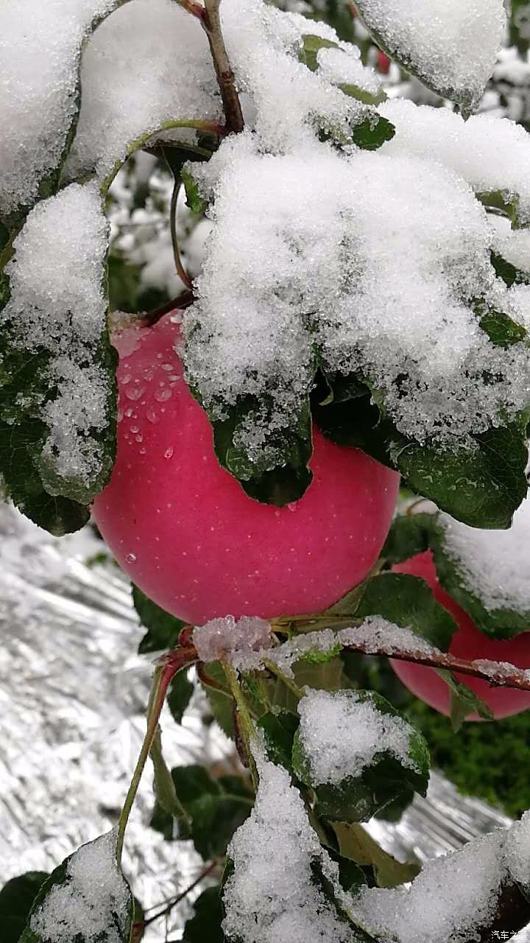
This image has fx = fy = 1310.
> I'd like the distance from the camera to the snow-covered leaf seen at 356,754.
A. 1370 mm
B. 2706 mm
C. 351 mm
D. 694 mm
C
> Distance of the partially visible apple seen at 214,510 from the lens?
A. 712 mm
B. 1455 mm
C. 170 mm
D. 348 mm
D
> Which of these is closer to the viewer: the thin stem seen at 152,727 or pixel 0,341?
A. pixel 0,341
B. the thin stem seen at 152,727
A
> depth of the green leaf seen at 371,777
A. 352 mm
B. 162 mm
A
